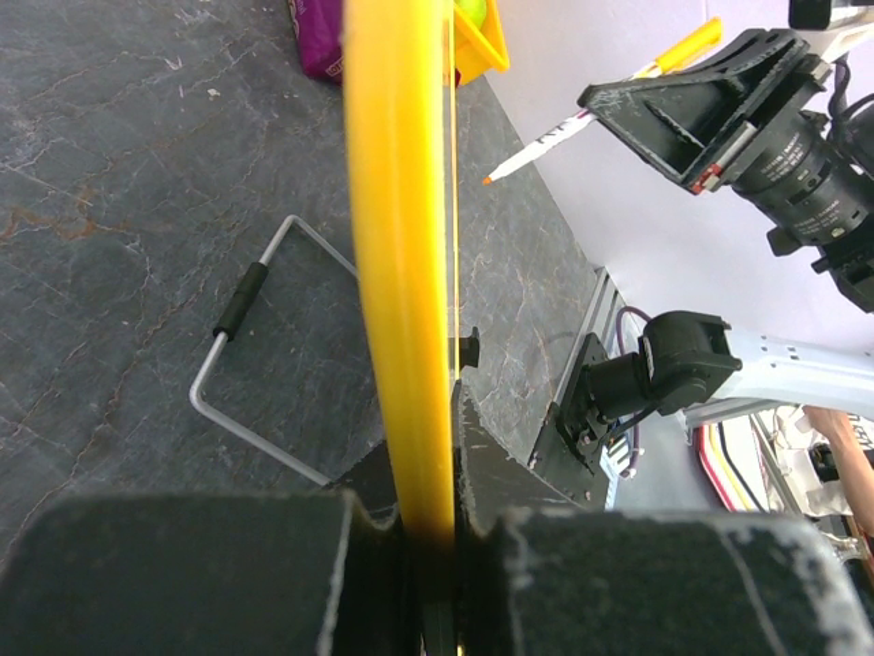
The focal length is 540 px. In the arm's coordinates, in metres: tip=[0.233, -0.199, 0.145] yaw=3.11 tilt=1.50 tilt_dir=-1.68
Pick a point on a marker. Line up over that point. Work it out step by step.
Marker: pixel (705, 37)
Going straight down, the gripper lands at: (200, 500)
Error right in the image ≈ 0.135 m
Error up in the image ≈ 0.258 m
Image right, in the arm's axes = (cos(yaw), sin(yaw)) = (cos(3.11), sin(3.11)) = (-1.000, 0.032)
Image up, in the arm's axes = (-sin(yaw), cos(yaw)) = (-0.032, -1.000)
Move = error right × image right + error up × image up = 0.135 × (-1.000, 0.032) + 0.258 × (-0.032, -1.000) = (-0.143, -0.254) m
Goal = tip + move = (0.233, -0.199) + (-0.143, -0.254) = (0.090, -0.453) m
Length of the move = √((-0.143)² + (-0.254)²) = 0.291 m
Lined up already (within 0.02 m)? 0.291 ≥ 0.02, so no
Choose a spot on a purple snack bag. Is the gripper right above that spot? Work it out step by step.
Purple snack bag: pixel (314, 37)
Going straight down, the gripper lands at: (200, 500)
Error right in the image ≈ -0.012 m (measured parallel to the ground, though from here the point appears right of the landing spot)
Error up in the image ≈ 0.328 m
Image right, in the arm's axes = (cos(yaw), sin(yaw)) = (cos(3.11), sin(3.11)) = (-1.000, 0.032)
Image up, in the arm's axes = (-sin(yaw), cos(yaw)) = (-0.032, -1.000)
Move = error right × image right + error up × image up = -0.012 × (-1.000, 0.032) + 0.328 × (-0.032, -1.000) = (0.002, -0.328) m
Goal = tip + move = (0.233, -0.199) + (0.002, -0.328) = (0.235, -0.527) m
Length of the move = √(0.002² + (-0.328)²) = 0.328 m
Lined up (within 0.02 m)? 0.328 ≥ 0.02, so no
